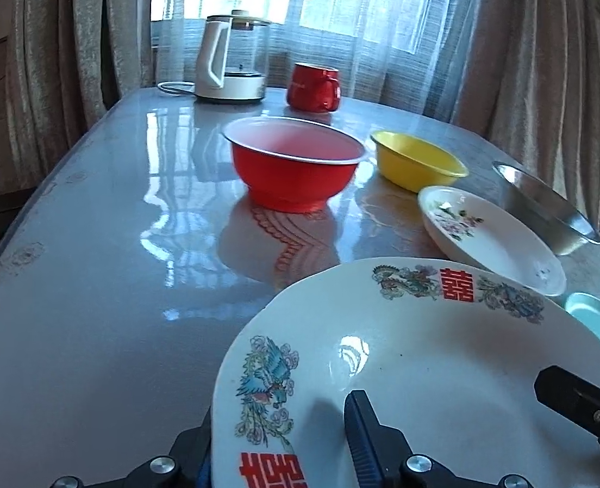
the surface at (67, 193) camera depth (cm):
24.7
less depth (the surface at (288, 222) vs the surface at (165, 144)):
surface at (288, 222)
the surface at (155, 183) range from camera (cm):
27.4
range to the surface at (431, 422) (cm):
12.1
depth at the surface at (306, 280) (cm):
14.5
the surface at (39, 459) distance to camera (cm):
8.2
distance between the surface at (288, 222) and the surface at (431, 422) (cm):
17.1
